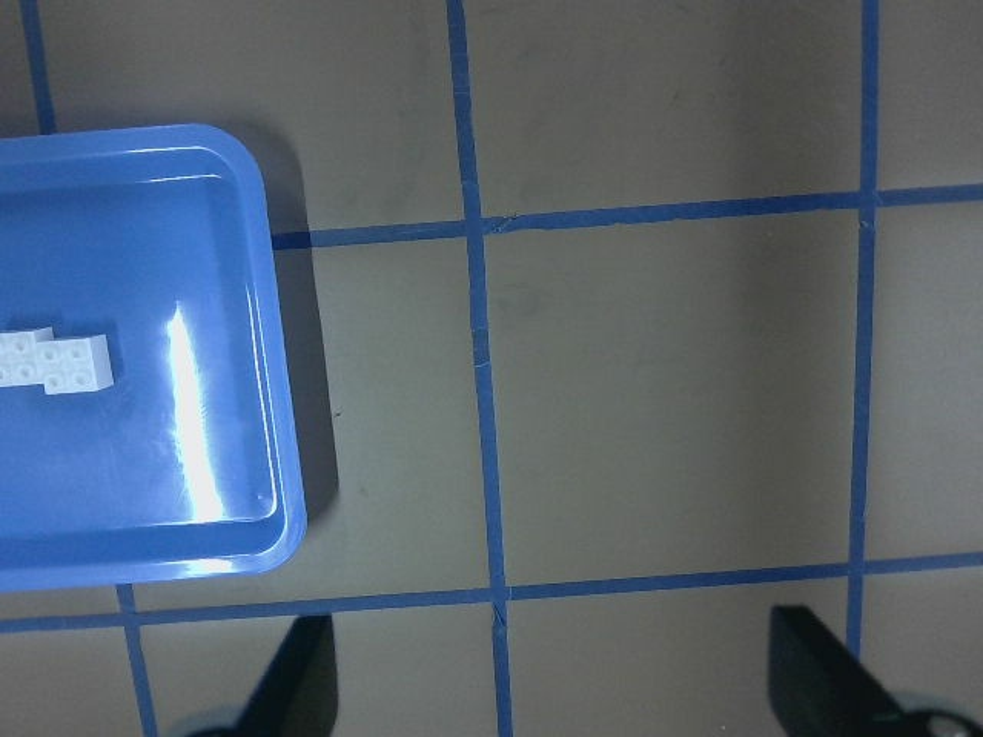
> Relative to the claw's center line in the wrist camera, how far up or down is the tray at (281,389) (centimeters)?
1.7cm up
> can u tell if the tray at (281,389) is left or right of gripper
Left
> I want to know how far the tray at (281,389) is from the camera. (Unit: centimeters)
41.7cm
